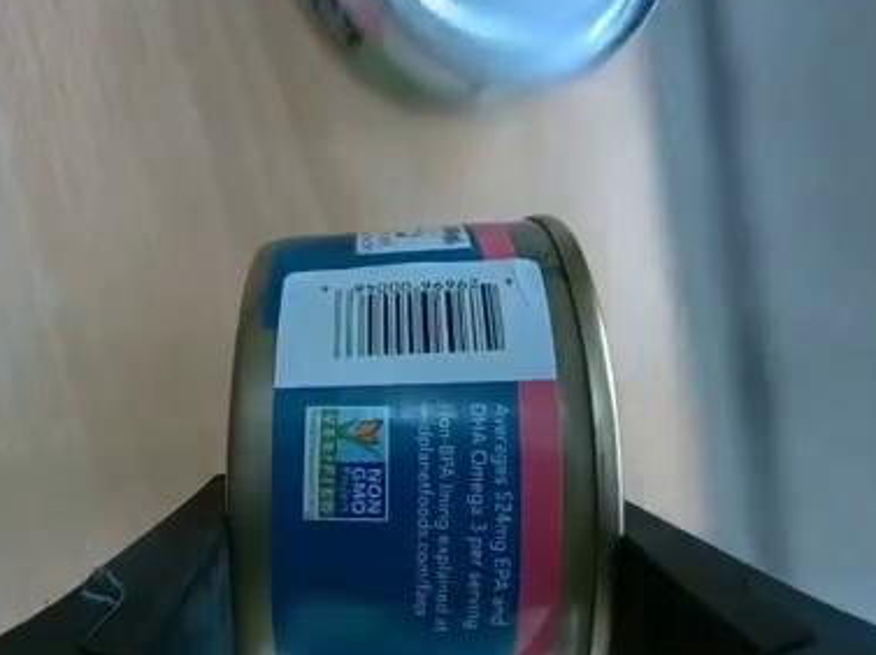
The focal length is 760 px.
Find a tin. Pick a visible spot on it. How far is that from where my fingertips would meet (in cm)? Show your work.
Where the fingertips would meet: pixel (415, 518), depth ≈ 10.9 cm
Tin: pixel (426, 498), depth ≈ 8.4 cm
Ahead = object depth - fingertip depth = 8.4 - 10.9 = -2.5 cm
Right of the fingertips ≈ -0.1 cm
Down from the fingertips ≈ -0.7 cm
Straight-line distance = sqrt(ahead^2 + right^2 + down^2) = sqrt((-2.5)^2 + (-0.1)^2 + (-0.7)^2) = 2.6 cm
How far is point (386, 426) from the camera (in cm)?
8.6
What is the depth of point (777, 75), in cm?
156.3
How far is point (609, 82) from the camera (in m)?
0.207
